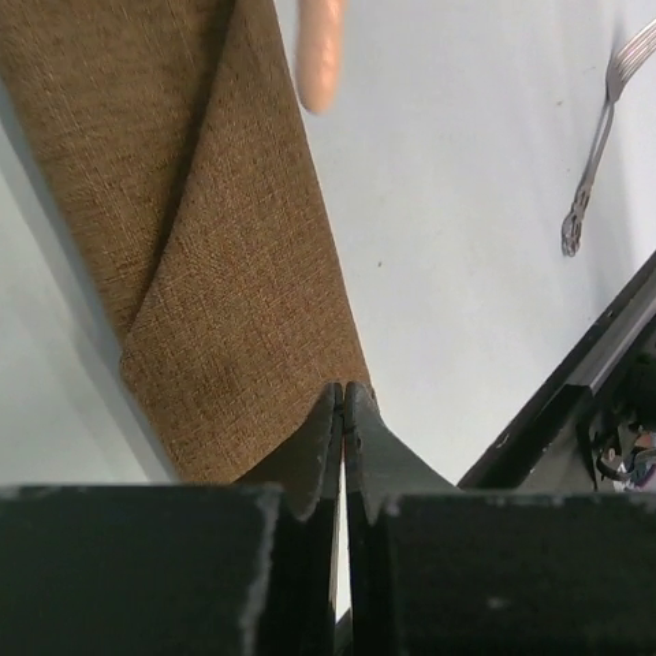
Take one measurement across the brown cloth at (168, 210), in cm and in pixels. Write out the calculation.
Physical span ≈ 7.8 cm
Edges: (79, 248), (308, 153)
Span in the image = √((308 - 79)² + (248 - 153)²) = 248 px
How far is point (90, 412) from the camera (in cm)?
15.7
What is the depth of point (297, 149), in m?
0.18
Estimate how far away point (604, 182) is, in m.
0.40
